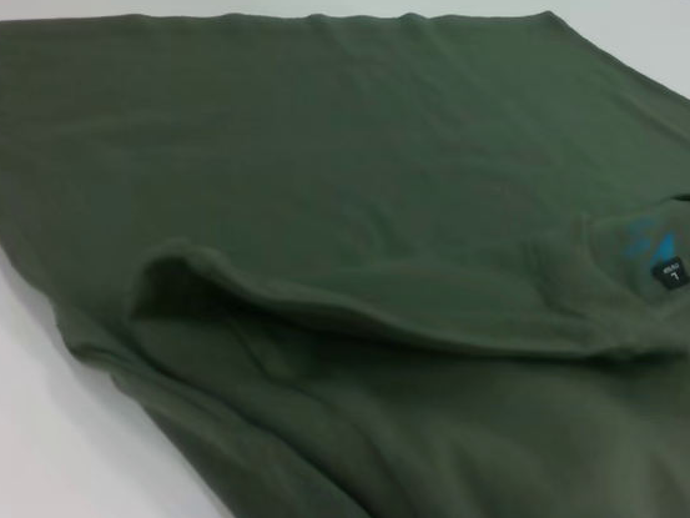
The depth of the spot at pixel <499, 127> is 48 cm.
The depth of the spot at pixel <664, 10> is 81 cm.
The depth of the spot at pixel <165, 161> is 37 cm.
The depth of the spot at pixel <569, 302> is 35 cm.
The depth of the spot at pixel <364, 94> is 48 cm.
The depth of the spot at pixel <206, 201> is 35 cm.
